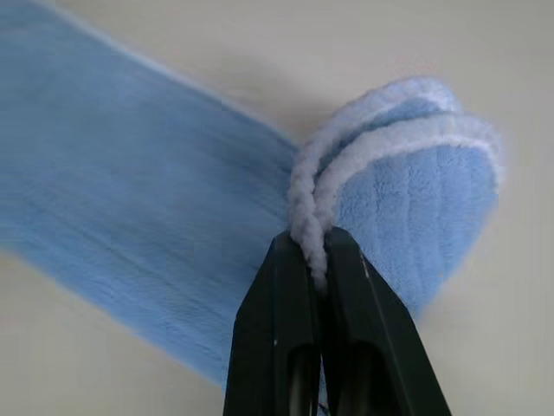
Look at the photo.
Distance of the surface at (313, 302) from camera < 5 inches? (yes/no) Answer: yes
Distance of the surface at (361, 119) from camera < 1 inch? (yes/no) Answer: no
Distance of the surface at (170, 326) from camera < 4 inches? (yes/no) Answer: no
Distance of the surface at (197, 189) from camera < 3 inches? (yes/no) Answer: no
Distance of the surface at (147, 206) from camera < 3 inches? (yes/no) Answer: no
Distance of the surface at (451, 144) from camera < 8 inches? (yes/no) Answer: yes
